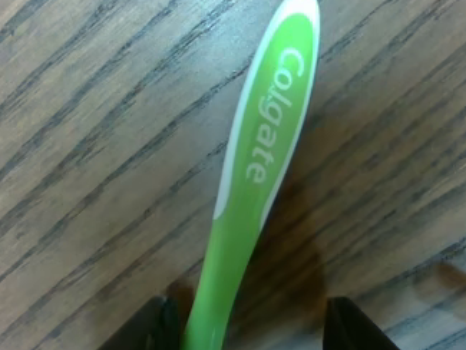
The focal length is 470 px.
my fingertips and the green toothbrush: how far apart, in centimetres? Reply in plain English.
I estimate 4.4 cm.
